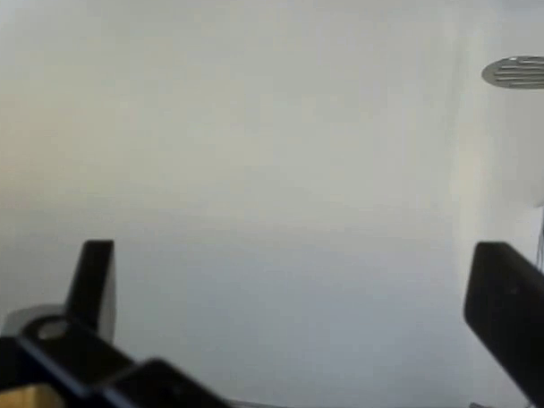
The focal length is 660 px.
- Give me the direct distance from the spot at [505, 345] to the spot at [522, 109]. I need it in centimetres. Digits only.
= 76.1
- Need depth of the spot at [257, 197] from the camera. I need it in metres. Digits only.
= 0.805
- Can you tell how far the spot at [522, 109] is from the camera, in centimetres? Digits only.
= 85.9
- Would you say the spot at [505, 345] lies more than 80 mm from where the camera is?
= Yep
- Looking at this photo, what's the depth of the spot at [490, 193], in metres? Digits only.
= 0.831
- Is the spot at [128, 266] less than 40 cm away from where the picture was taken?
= Nope
